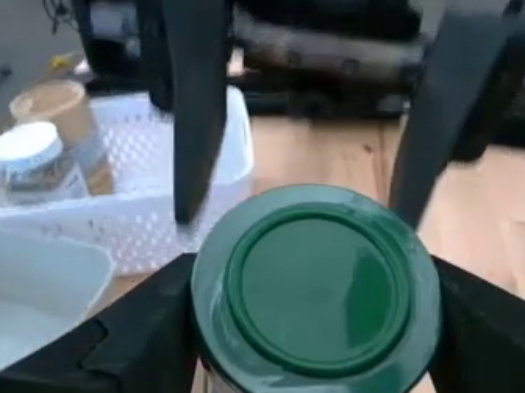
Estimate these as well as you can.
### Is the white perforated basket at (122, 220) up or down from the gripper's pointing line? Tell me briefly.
It's down in the gripper's frame.

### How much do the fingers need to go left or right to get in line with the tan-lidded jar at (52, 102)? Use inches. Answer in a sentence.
The arm's lateral step to align the jaws with the tan-lidded jar at (52, 102) is 6.9 inches left.

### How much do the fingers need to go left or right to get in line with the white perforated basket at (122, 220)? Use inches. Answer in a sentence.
The arm's lateral step to align the jaws with the white perforated basket at (122, 220) is 4.0 inches left.

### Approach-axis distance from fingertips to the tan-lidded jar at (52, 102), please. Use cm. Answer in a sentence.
The tan-lidded jar at (52, 102) lies ahead of the gripper tips, along the gripper axis, by 29.7 centimeters.

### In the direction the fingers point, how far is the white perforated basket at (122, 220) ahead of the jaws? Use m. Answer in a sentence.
Ignoring sideways offset, the white perforated basket at (122, 220) is ahead of the fingertips along the tool axis by 0.202 meters.

